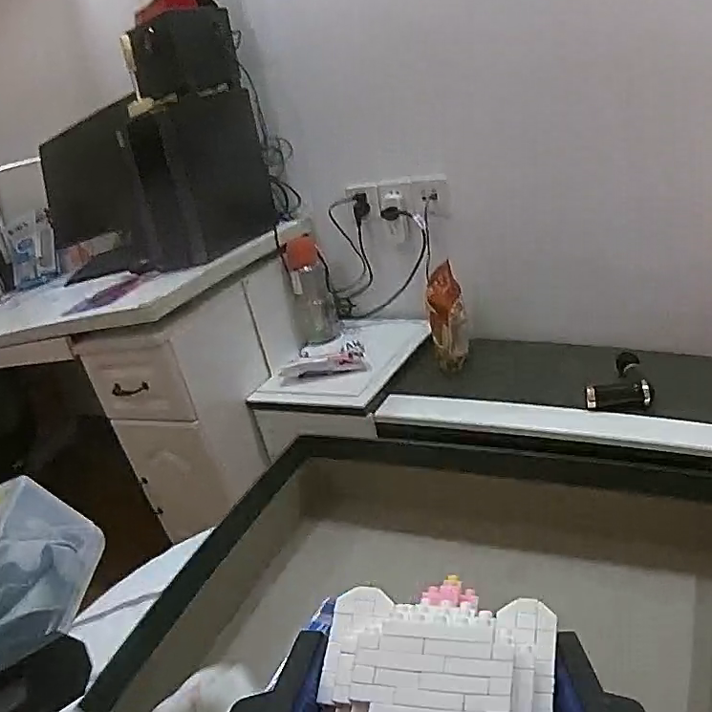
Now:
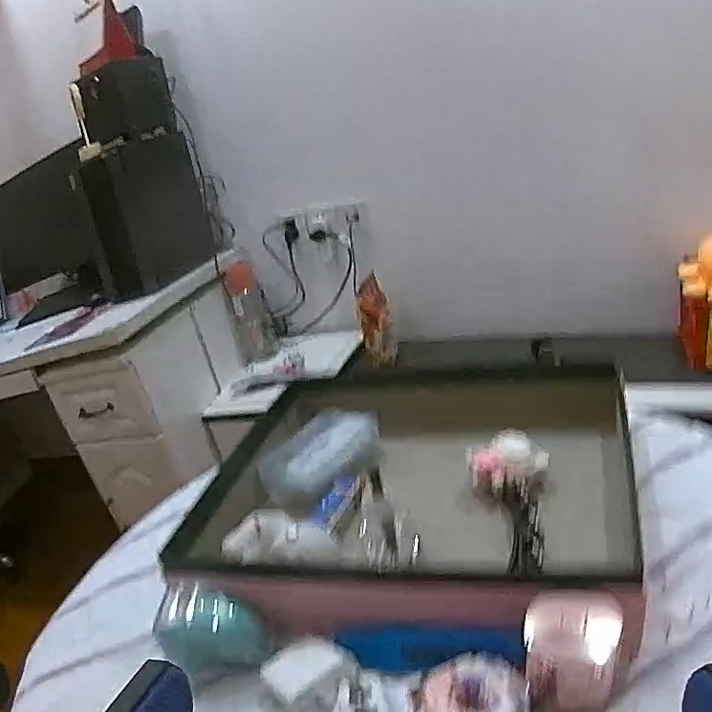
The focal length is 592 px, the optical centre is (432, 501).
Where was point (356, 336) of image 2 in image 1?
[424, 329]
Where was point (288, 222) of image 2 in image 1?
[358, 195]
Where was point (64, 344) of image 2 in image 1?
[101, 314]
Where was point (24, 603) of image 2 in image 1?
hidden
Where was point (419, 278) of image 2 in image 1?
[499, 271]
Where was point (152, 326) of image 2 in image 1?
[195, 302]
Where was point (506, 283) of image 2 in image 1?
[595, 286]
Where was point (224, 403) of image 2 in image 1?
[272, 390]
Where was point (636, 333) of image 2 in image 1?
out of view
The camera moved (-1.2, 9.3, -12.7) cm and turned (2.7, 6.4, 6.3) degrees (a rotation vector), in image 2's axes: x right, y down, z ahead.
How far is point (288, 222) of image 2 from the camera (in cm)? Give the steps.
In image 1: (358, 195)
Lens distortion: too large to triangulate
Estimated depth ≈ 134.9 cm
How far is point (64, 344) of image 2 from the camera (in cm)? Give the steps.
In image 1: (101, 314)
Lens distortion: too large to triangulate
Estimated depth ≈ 106.0 cm
